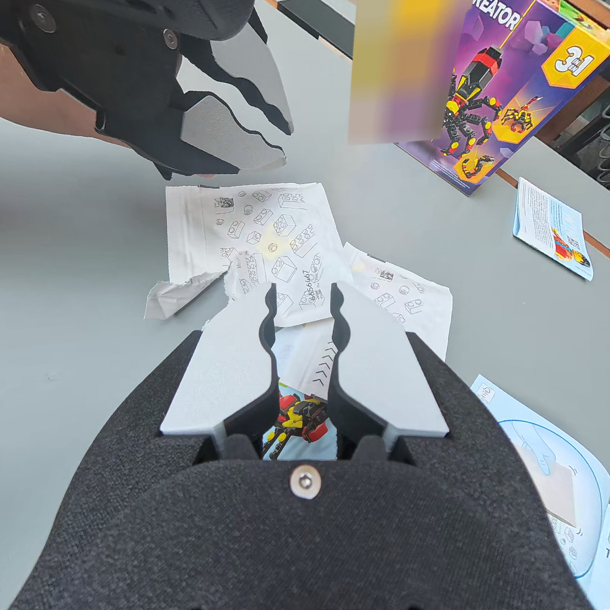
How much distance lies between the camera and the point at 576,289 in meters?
0.299

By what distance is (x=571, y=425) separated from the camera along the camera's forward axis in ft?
0.728

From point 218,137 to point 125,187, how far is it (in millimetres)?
114

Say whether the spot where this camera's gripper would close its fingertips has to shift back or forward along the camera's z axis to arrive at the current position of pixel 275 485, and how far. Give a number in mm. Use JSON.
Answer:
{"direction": "back", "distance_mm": 94}

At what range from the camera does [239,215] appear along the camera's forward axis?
0.211 m

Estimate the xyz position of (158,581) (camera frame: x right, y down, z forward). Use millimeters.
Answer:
(-22, 41, 38)

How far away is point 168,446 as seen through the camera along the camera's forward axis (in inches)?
2.30

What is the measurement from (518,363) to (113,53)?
335 mm

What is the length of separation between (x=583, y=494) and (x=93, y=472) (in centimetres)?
27.3

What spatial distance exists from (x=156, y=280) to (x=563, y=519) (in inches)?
12.16

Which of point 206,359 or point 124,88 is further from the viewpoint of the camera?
point 124,88

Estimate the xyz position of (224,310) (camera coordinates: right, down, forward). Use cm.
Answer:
(-3.2, 0.2, 10.2)

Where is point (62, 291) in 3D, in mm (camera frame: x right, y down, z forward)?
(-156, -8, 165)

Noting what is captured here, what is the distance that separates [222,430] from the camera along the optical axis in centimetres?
6.2

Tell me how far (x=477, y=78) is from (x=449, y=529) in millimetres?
352

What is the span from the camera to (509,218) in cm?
32.2

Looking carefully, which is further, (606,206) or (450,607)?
(606,206)

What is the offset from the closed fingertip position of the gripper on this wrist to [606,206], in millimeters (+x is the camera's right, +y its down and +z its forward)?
(473, -145, 257)

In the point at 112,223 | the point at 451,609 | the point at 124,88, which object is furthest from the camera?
the point at 112,223

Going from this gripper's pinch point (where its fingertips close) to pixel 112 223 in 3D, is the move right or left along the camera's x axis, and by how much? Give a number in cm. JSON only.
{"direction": "left", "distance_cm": 14.3}

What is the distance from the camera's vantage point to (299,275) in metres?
0.191

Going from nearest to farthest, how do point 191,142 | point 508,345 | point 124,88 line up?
point 124,88 → point 191,142 → point 508,345

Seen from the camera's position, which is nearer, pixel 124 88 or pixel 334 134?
pixel 124 88

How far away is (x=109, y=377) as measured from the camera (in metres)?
0.153

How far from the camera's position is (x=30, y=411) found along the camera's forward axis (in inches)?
5.44

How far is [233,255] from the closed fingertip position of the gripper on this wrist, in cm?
8.1

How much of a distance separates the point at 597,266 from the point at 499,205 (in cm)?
14.8
